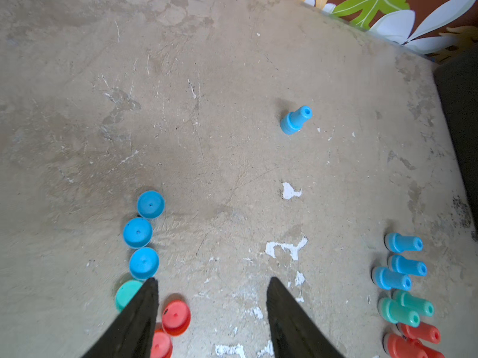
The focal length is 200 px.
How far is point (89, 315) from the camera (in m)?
0.17
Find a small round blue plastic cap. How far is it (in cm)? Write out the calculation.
Location: (150, 202)
Edge pixels: (137, 204), (164, 204)
Apparent size = 164 − 137 = 27 px
Real size ≈ 2.6 cm
Depth = focal length × real size / apparent size = 200 × 2.6 / 27 = 19.3 cm
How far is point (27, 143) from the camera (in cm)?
18.2
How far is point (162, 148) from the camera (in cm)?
22.1
